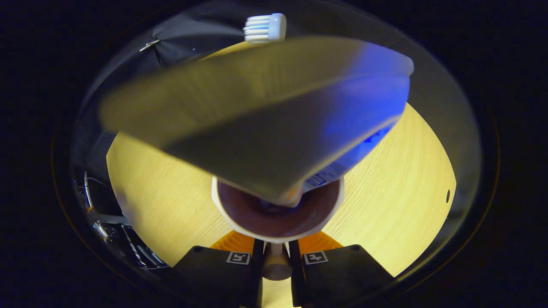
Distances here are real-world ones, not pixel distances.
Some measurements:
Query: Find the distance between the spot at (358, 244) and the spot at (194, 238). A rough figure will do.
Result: I get 26 cm.
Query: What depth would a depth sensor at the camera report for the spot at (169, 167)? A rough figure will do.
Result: The spot at (169, 167) sits about 19 cm away.
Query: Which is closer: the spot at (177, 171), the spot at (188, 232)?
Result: The spot at (188, 232) is closest.
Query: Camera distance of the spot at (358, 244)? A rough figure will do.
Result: I'd say 14 cm.
